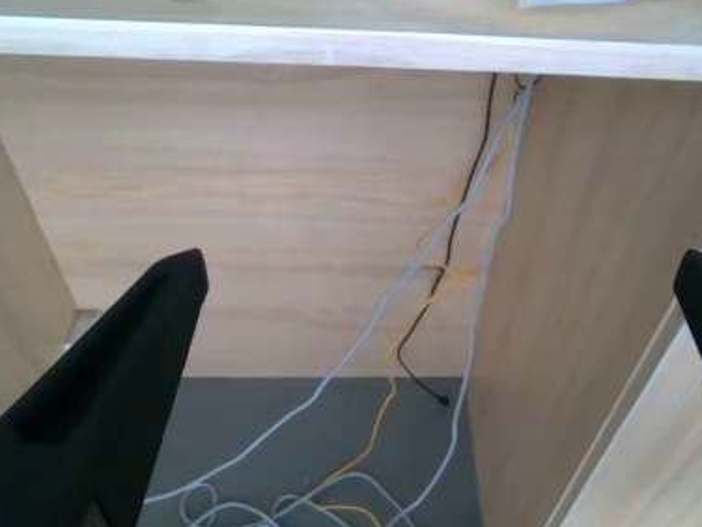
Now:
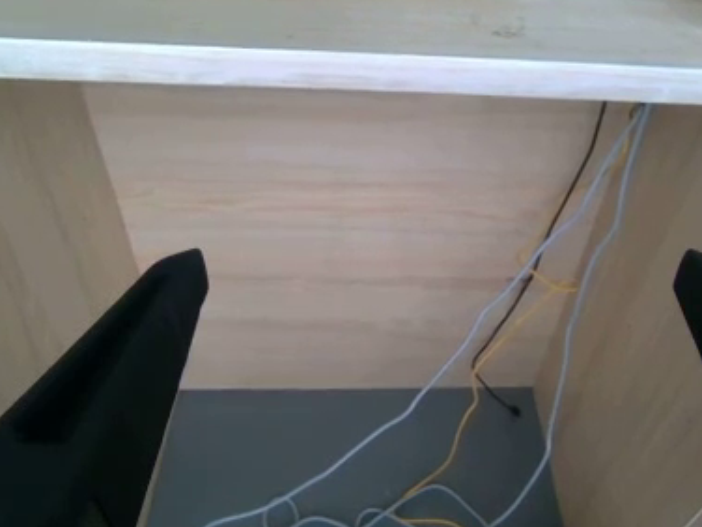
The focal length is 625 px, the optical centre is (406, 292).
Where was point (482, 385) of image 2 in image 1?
[408, 375]
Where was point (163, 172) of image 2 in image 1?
[63, 157]
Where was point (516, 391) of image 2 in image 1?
[445, 381]
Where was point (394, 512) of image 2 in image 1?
[311, 499]
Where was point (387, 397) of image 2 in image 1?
[315, 385]
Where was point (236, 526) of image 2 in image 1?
[153, 509]
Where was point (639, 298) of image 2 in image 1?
[528, 283]
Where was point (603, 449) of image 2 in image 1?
[505, 436]
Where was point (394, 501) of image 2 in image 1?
[312, 488]
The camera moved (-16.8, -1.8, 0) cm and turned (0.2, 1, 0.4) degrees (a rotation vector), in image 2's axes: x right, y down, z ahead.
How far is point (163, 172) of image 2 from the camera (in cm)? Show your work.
In image 1: (63, 157)
Lens distortion: small
With the camera's turn undone = (63, 157) rotated by (-0.2, -1, -0.4) degrees = (48, 160)
Parallax in x = 48 - 163 = -115 px
Pixels from centre = 48 - 406 = -358 px
Depth = (focal length * move right - pixels from centre * move ahead) / parallax = (625 * (-16.8) - (-358) * 0) / (-115) = (-10500 - 0) / (-115) = -10500 / (-115) = 91.3 cm
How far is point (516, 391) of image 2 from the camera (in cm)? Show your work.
In image 1: (445, 381)
Lens distortion: small
With the camera's turn undone = (445, 381) rotated by (-0.2, -1, -0.4) degrees = (435, 383)
Parallax in x = 435 - 516 = -81 px
Pixels from centre = 435 - 406 = 29 px
Depth = (focal length * move right - pixels from centre * move ahead) / parallax = (625 * (-16.8) - 29 * 0) / (-81) = (-10500 - 0) / (-81) = -10500 / (-81) = 129.6 cm
